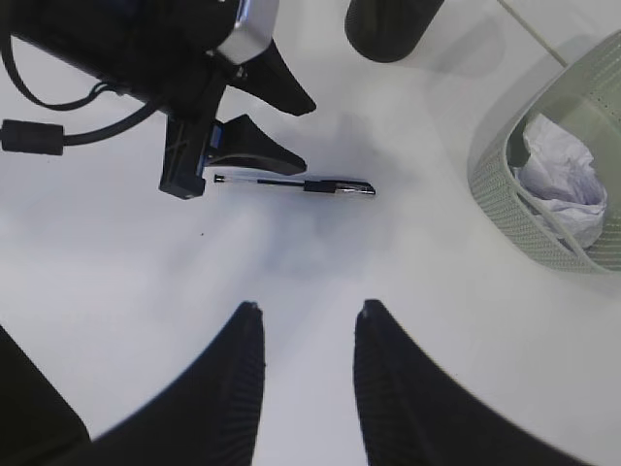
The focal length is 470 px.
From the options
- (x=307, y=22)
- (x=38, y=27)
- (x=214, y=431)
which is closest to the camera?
(x=214, y=431)

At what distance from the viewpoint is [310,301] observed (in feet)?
1.40

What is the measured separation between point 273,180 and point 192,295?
4.98 inches

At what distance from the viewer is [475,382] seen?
16.93 inches

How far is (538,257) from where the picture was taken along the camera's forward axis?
44.5cm

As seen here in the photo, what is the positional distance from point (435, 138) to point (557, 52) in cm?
17.8

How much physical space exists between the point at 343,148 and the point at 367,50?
0.10 m

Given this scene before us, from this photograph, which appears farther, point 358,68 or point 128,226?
point 358,68

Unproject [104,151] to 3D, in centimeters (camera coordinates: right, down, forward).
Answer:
(-18.8, -5.6, 43.3)

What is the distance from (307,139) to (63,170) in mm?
221

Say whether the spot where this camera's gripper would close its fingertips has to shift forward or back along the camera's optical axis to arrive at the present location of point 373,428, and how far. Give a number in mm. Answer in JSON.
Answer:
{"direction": "back", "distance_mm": 24}

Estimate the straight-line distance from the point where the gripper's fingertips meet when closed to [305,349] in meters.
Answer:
0.31

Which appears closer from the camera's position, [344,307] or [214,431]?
[214,431]

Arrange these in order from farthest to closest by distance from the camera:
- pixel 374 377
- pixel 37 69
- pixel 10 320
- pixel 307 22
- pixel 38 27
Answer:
pixel 307 22 > pixel 37 69 > pixel 10 320 > pixel 38 27 > pixel 374 377

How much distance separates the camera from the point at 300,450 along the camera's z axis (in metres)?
0.40

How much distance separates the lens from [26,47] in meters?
0.45

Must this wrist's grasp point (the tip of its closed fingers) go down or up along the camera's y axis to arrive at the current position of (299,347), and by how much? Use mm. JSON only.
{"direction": "down", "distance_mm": 91}

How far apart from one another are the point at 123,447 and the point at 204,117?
24.0 centimetres

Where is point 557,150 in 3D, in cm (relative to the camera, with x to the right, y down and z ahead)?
(21.9, -5.7, 43.0)

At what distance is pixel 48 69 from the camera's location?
44.3 cm

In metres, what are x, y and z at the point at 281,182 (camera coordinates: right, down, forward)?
(-0.029, -0.030, 0.446)

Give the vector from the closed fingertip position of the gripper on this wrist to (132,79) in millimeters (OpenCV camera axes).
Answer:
(-94, -97, 132)

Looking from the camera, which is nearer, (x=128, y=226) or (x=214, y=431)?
(x=214, y=431)

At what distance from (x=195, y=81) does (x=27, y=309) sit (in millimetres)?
260

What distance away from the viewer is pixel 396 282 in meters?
0.44

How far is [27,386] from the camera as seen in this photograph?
386mm

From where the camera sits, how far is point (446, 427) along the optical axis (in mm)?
67
